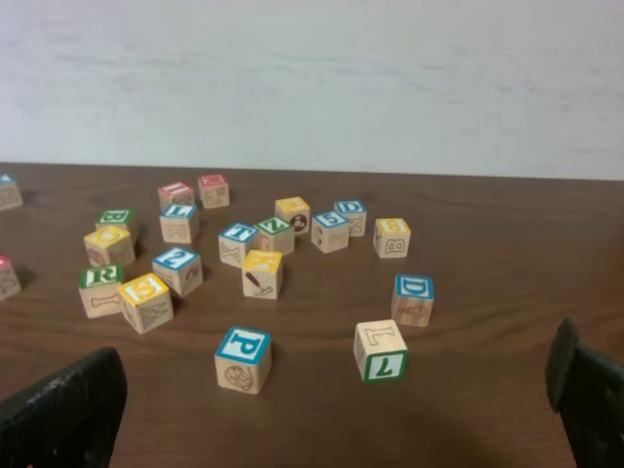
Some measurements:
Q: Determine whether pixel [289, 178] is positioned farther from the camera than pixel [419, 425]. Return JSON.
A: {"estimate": true}
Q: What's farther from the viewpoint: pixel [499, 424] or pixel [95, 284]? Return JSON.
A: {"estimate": "pixel [95, 284]"}
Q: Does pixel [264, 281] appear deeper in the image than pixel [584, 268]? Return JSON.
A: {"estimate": false}
